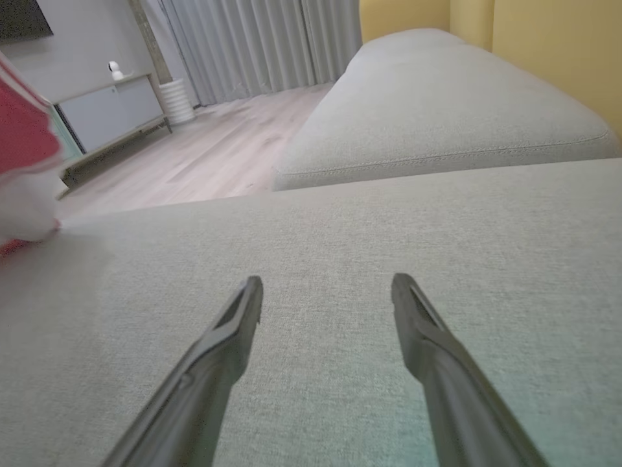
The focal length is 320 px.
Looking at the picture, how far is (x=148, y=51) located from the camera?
304.3cm

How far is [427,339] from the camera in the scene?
0.077 meters

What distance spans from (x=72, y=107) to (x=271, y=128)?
1.225 metres

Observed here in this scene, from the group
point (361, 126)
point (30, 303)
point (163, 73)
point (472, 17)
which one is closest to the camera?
point (30, 303)

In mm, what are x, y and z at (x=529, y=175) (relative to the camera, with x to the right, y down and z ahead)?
(206, -55, 296)

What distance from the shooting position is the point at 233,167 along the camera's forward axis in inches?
68.99

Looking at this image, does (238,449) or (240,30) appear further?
(240,30)

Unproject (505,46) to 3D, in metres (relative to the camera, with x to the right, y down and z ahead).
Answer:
(0.635, -0.610, 1.045)

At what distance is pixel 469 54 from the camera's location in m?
0.963

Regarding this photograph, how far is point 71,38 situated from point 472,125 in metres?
3.055

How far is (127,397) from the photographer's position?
0.171 m

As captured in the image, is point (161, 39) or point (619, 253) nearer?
point (619, 253)

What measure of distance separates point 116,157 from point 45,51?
785 millimetres

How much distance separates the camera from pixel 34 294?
11.58 inches

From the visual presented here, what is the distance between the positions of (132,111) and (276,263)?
2.784m

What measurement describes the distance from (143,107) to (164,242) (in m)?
2.775

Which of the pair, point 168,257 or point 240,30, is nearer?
point 168,257

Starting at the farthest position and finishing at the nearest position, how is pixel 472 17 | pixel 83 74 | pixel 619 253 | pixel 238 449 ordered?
pixel 83 74, pixel 472 17, pixel 619 253, pixel 238 449

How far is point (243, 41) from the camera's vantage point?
11.295 feet

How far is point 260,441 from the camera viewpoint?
0.136 meters

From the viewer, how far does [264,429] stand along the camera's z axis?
13.9 centimetres

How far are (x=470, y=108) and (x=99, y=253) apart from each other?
572mm

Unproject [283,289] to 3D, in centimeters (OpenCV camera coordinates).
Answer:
(-1.8, 3.8, 21.3)
